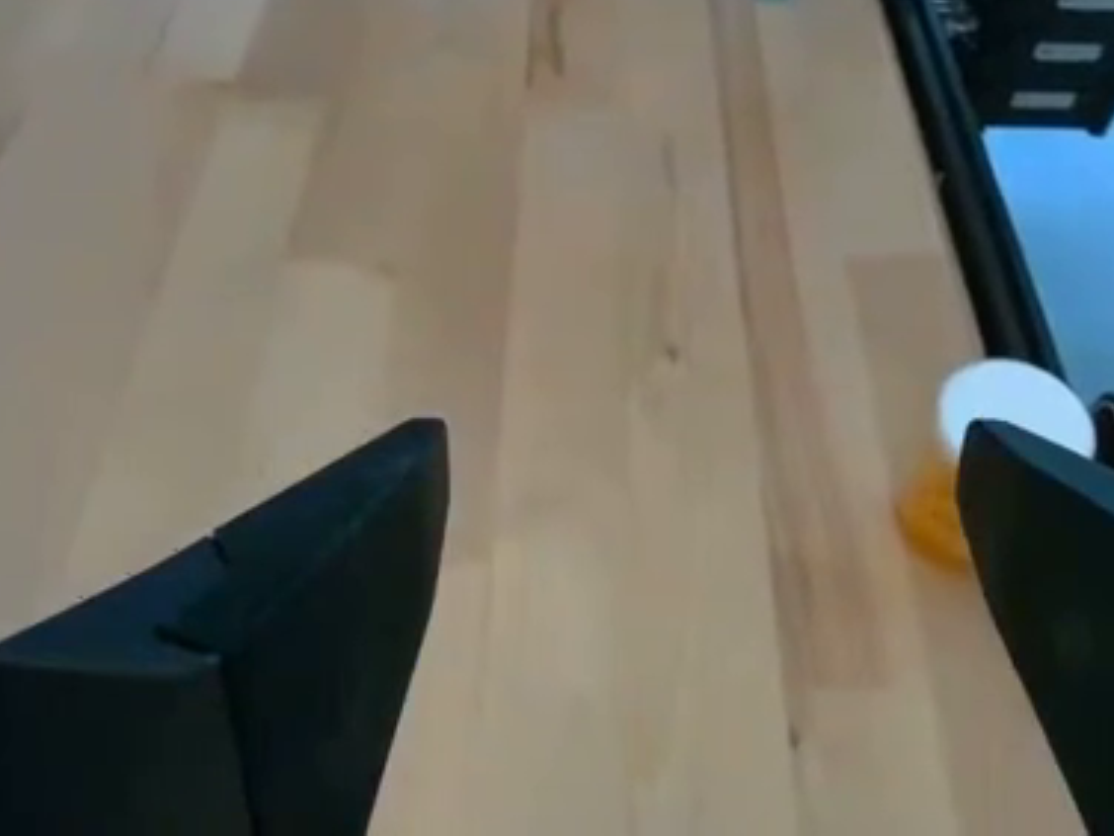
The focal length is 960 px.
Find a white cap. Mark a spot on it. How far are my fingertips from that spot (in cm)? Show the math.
Where the fingertips would meet: pixel (702, 478), depth ≈ 11.0 cm
White cap: pixel (1002, 389), depth ≈ 29.3 cm
Forward = object depth − fingertip depth = 29.3 − 11.0 = 18.3 cm
Right of the fingertips ≈ 10.9 cm
Down from the fingertips ≈ 0.5 cm
Total distance = √(forward² + right² + down²) = √(18.3² + 10.9² + 0.5²) = 21.3 cm
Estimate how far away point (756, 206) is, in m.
0.429
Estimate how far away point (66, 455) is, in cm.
34.0
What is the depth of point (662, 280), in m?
0.400
